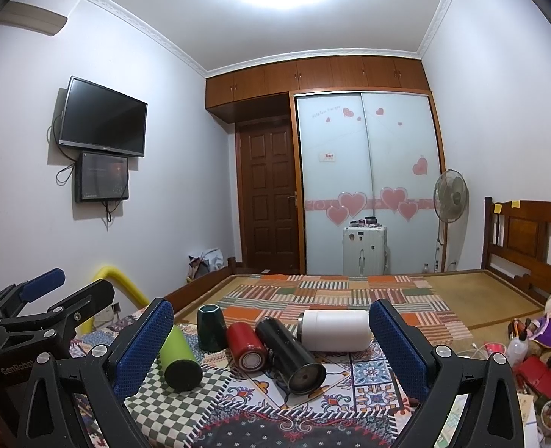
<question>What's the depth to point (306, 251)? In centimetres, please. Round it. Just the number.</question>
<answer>238</answer>
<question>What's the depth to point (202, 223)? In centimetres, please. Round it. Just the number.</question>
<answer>244</answer>
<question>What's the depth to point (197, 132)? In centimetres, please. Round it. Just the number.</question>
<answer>233</answer>
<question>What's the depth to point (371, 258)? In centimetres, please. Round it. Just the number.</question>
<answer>181</answer>
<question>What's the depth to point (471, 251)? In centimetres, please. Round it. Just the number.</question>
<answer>143</answer>
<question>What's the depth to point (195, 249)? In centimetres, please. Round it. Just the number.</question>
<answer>228</answer>
